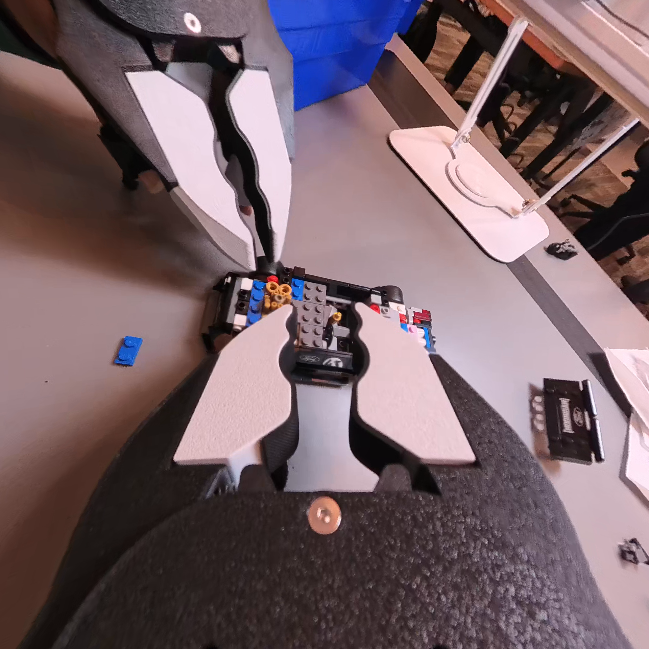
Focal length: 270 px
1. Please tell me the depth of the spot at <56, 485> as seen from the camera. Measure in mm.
122
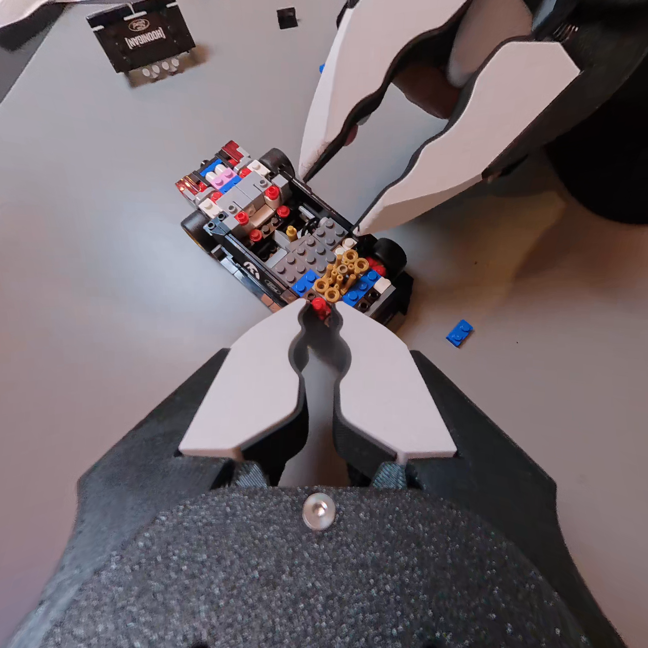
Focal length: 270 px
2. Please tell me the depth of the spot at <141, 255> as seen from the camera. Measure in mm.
182
